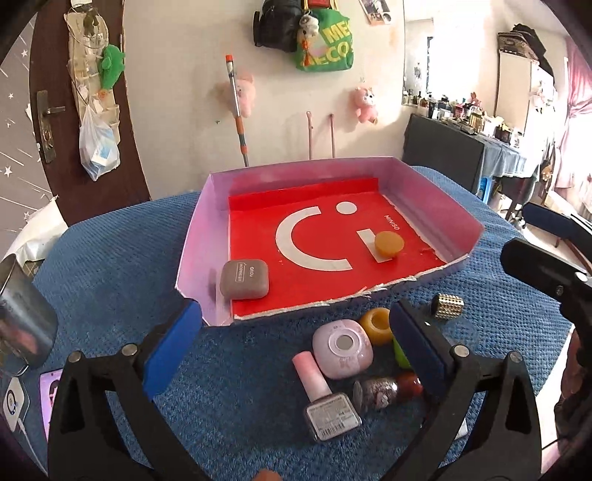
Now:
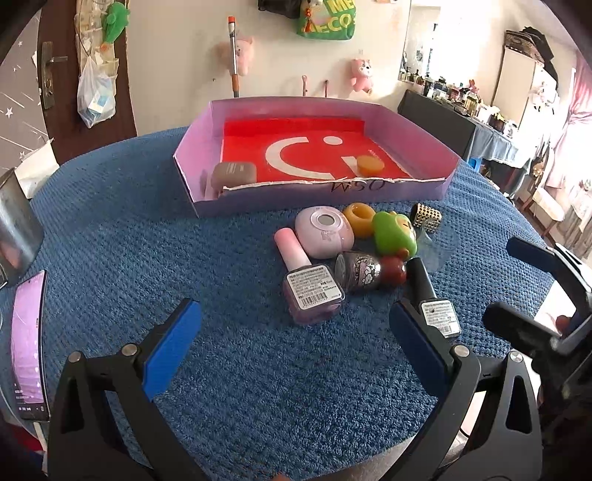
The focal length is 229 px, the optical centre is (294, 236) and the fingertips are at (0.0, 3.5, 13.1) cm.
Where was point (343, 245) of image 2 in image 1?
[361, 367]
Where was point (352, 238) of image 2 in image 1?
[370, 355]
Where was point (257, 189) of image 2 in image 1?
[271, 316]
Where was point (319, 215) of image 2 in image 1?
[337, 337]
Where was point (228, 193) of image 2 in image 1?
[240, 322]
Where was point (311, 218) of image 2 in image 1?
[329, 342]
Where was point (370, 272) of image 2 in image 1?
[387, 400]
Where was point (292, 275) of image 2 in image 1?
[312, 408]
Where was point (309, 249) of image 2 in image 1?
[328, 374]
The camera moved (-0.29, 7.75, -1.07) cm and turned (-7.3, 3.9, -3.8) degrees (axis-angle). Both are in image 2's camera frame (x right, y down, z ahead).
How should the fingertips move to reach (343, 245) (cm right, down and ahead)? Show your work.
Match in image 1: (361, 367)
Lens distortion: too large to triangulate
Depth ~ 17.6 cm
Right of the camera = (x - centre x) * depth / focal length = (343 - 294) * 17.6 / 229 = 3.8 cm
Down from the camera = (y - centre y) * depth / focal length = (245 - 236) * 17.6 / 229 = 0.7 cm
From the fingertips = (right, down, depth) - fingertips = (3.8, 0.7, 17.6) - (0.0, 3.5, 13.1) = (3.8, -2.8, 4.5) cm
Would closing now pinch that exact spot? no
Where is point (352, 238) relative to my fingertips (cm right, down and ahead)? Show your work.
Match in image 1: (370, 355)
Lens distortion: too large to triangulate
Depth ~ 18.4 cm
Right of the camera ~ 4.8 cm
Down from the camera ~ 0.1 cm
From the fingertips = (right, down, depth) - fingertips = (4.8, 0.1, 18.4) - (0.0, 3.5, 13.1) = (4.8, -3.4, 5.3) cm
Would closing now pinch that exact spot? no
